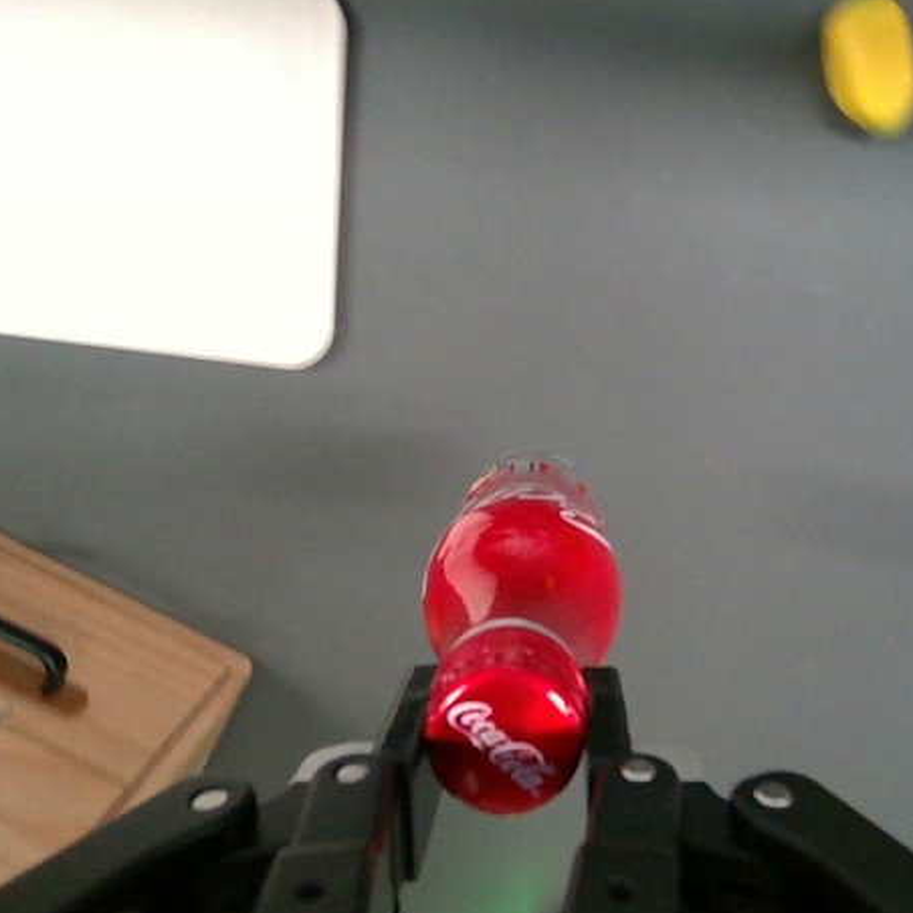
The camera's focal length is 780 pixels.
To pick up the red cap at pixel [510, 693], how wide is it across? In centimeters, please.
2.5 centimeters.

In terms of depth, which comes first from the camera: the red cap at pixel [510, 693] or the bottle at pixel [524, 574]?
The red cap.

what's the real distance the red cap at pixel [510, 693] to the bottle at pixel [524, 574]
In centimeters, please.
4.8 centimeters.

